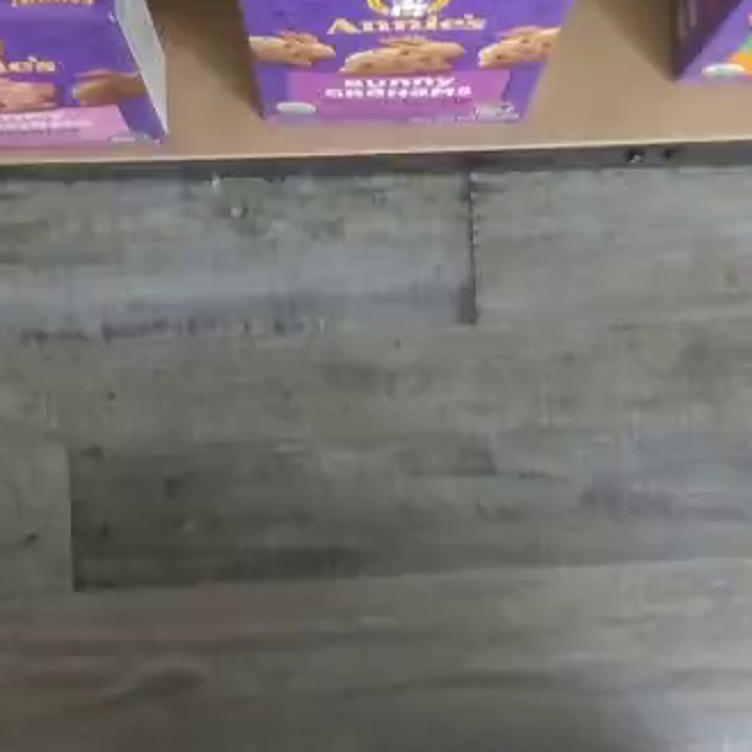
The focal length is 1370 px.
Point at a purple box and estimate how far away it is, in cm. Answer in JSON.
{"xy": [382, 19], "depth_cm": 58.7}
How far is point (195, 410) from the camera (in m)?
0.80
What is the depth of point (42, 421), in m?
0.80
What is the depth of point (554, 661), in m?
0.79
